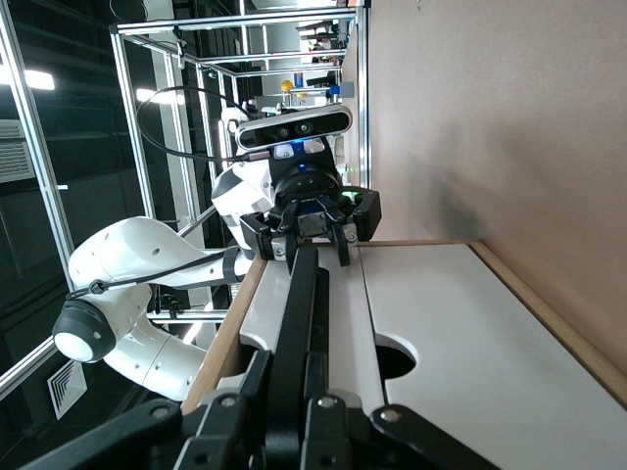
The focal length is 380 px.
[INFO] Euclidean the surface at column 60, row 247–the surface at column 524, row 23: 161.5 centimetres
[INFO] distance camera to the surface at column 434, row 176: 50.1 centimetres
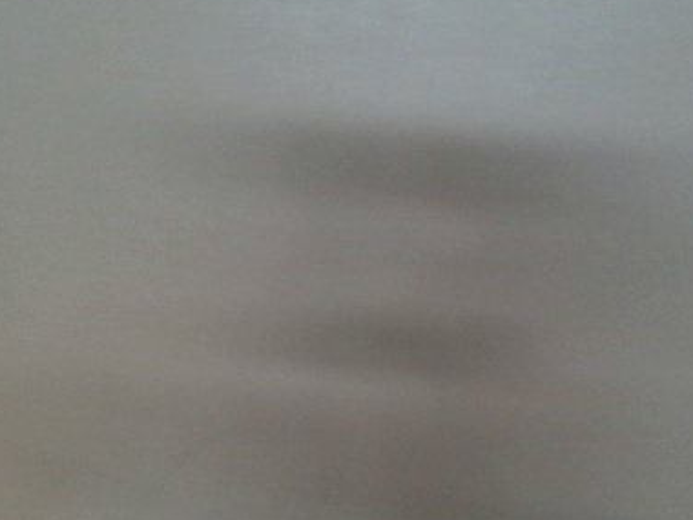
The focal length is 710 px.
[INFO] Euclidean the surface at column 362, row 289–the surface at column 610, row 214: 14.0 centimetres
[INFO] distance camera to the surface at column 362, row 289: 39.9 centimetres
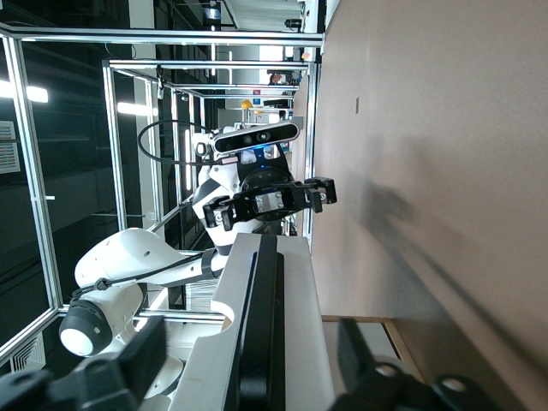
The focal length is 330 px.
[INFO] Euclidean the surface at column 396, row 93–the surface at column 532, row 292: 29.5 centimetres
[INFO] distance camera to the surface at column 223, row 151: 35.6 centimetres
